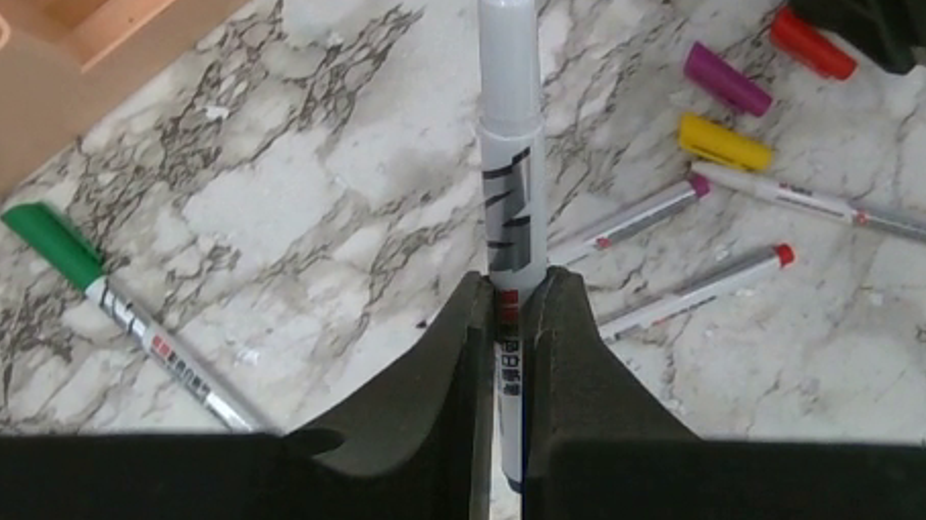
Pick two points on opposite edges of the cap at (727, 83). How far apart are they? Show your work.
Actual size ≈ 4.0 cm
Edge pixels: (688, 56), (765, 110)
Apparent size = √((765 − 688)² + (110 − 56)²) = 94 px
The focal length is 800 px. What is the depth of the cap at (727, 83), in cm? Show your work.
Distance from the camera = focal length × actual size / apparent size = 800 × 4.0 / 94 = 34.0 cm
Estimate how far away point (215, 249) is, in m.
0.32
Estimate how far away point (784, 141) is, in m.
0.35
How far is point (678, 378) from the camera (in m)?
0.34
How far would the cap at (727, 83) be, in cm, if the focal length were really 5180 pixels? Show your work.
Distance from the camera = focal length × actual size / apparent size = 5180 × 4.0 / 94 = 220.4 cm
